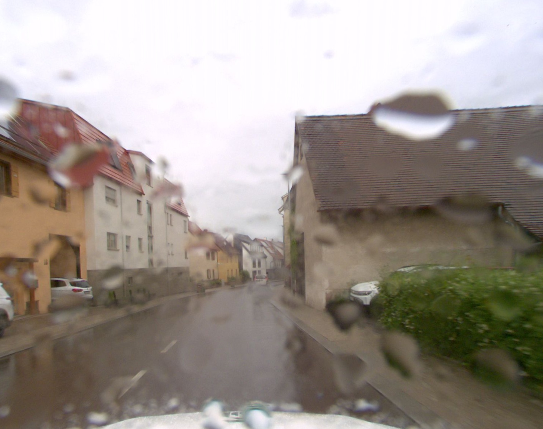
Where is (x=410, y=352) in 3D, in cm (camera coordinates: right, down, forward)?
(253, 251, 660)

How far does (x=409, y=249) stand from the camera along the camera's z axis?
15.1m

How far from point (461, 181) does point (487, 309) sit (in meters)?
12.3

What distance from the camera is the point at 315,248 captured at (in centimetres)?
1621

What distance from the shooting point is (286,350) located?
23.9 feet

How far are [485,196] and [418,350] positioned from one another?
1053 centimetres

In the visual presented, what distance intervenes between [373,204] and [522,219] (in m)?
5.17

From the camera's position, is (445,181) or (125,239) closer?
(445,181)

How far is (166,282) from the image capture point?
31.7 meters

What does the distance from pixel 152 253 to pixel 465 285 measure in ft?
90.2

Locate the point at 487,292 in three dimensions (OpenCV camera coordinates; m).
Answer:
(2.68, 1.00, 4.73)

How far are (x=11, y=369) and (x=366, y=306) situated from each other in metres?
11.2

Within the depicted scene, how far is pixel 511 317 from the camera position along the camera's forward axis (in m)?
4.42

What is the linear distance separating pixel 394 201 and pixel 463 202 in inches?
99.1

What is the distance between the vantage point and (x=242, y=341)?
8.36 meters

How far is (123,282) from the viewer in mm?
22770

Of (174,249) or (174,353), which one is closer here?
(174,353)

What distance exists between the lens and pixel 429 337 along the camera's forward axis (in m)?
6.42

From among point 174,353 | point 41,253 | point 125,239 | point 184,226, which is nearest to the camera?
point 174,353

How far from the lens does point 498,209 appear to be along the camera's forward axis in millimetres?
15540

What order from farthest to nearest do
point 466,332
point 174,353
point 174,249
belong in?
point 174,249
point 174,353
point 466,332

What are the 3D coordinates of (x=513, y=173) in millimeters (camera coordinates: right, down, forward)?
(9839, -1500, 16458)

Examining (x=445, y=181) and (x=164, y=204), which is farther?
(x=164, y=204)
